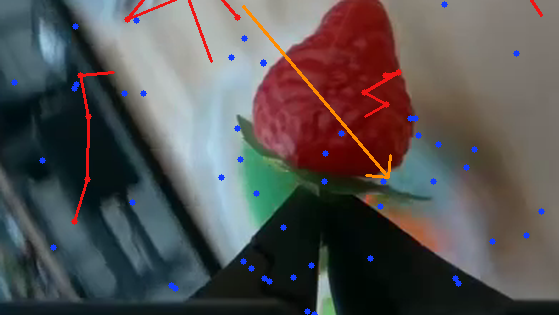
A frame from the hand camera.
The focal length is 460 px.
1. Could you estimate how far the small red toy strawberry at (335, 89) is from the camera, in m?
0.091
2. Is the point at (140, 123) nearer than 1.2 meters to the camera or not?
yes
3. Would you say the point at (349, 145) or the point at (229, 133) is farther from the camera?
point at (229, 133)
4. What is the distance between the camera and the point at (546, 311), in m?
0.036
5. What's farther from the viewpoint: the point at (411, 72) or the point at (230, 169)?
point at (230, 169)
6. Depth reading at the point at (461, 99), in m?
0.207
